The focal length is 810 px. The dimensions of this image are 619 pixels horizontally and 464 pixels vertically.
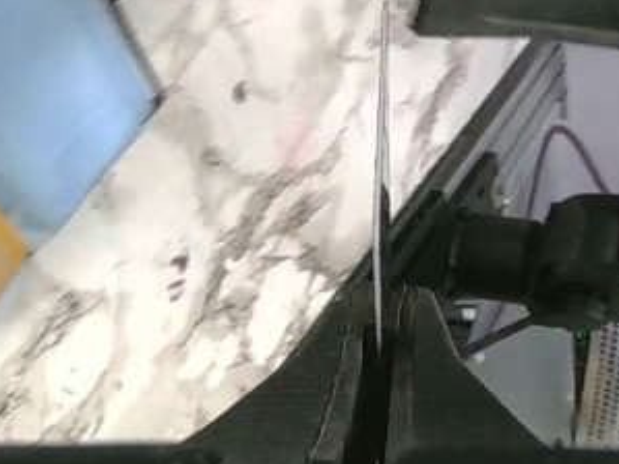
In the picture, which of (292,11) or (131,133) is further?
(292,11)

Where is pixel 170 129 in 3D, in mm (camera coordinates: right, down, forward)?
(-54, -41, 330)

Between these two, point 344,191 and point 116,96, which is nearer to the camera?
point 116,96

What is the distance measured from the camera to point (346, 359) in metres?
0.105

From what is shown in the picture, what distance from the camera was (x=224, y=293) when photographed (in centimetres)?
37.6

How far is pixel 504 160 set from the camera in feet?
2.240

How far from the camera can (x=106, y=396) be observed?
320 millimetres

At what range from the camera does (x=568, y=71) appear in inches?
31.29

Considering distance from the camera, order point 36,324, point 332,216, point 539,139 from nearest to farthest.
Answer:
point 36,324 < point 332,216 < point 539,139

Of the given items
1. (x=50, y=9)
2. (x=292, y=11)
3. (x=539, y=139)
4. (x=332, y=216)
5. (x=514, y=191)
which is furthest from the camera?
(x=539, y=139)

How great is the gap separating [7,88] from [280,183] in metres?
0.169

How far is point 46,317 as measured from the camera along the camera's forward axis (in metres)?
0.290

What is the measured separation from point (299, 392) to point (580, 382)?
1.057 m

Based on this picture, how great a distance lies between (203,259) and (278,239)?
5.7 cm

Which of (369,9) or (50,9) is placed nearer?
(50,9)

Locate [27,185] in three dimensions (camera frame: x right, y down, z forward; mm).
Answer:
(-86, -15, 263)

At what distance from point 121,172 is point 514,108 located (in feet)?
1.505

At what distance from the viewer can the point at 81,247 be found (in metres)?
0.300

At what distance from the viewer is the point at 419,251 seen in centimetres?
54.0

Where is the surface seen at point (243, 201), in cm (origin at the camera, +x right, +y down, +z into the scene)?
(-2.9, -1.4, 37.7)

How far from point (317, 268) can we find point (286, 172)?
0.064 m

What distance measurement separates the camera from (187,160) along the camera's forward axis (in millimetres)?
341

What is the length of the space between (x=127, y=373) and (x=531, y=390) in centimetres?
62.4
